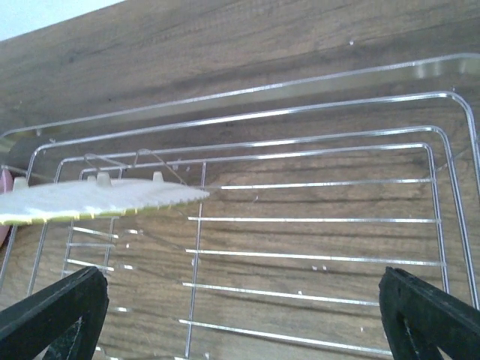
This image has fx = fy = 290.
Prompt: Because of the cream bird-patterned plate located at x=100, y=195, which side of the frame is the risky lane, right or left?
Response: left

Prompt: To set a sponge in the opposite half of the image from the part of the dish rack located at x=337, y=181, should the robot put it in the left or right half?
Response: left

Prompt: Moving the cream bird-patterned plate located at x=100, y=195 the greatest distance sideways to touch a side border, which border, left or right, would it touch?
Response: right

